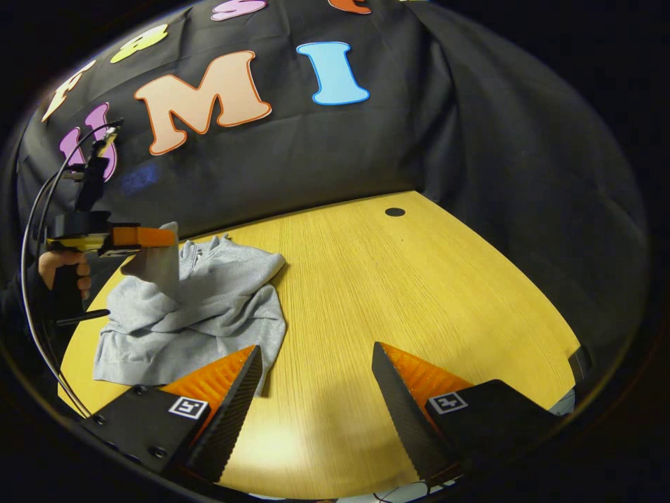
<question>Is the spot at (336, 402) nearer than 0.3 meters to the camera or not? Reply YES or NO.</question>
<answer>YES</answer>
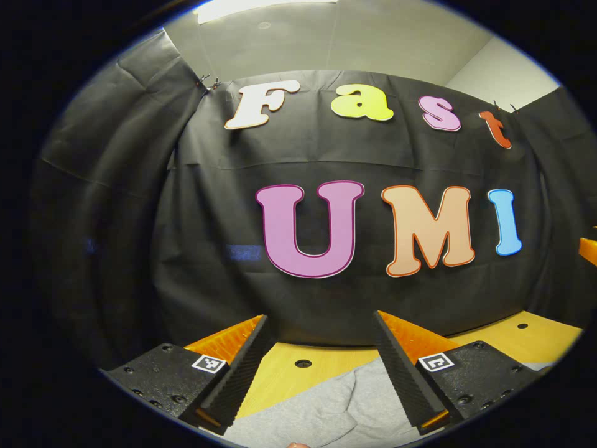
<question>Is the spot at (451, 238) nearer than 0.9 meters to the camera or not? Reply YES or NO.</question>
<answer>YES</answer>
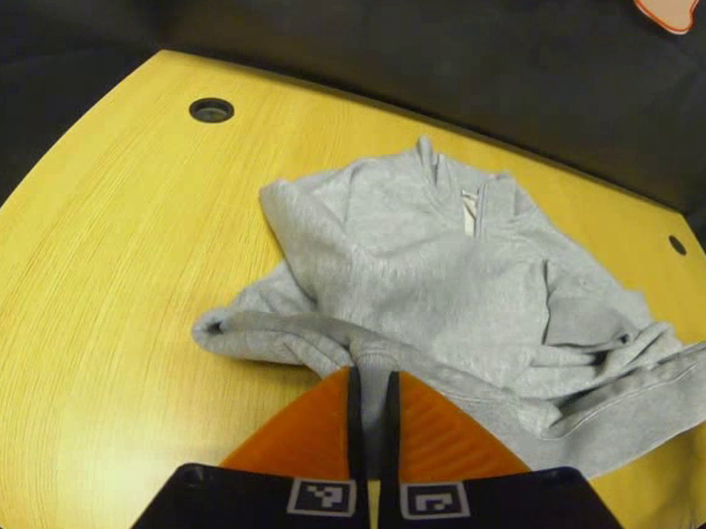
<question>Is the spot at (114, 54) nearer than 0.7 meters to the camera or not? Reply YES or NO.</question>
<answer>YES</answer>
